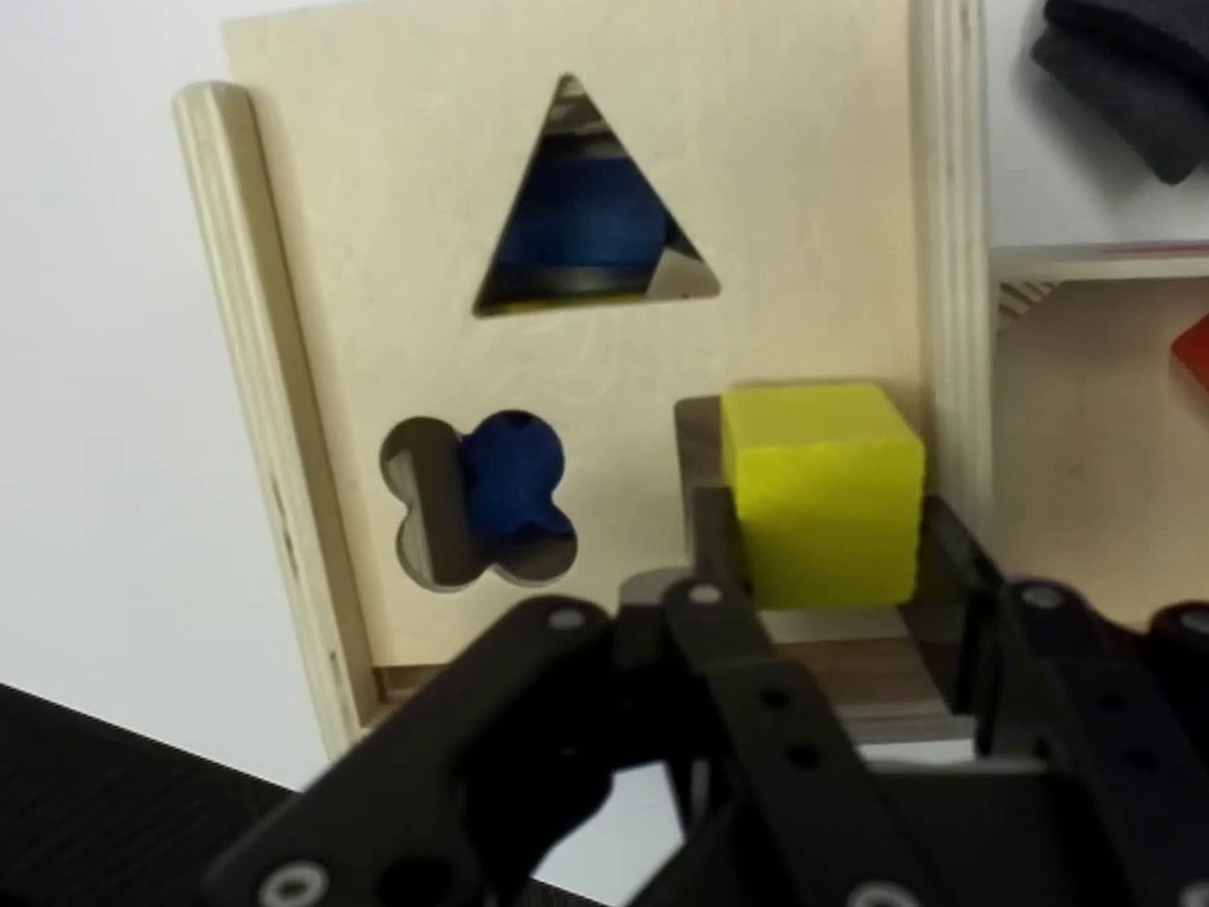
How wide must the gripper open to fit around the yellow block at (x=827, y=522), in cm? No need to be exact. About 3 cm, judging by the image.
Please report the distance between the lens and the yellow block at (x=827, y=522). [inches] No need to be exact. Somewhere near 6 in.
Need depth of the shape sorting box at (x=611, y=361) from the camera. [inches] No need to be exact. Close to 7 in.
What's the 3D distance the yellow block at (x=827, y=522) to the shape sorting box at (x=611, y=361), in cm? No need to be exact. Estimated: 5 cm.
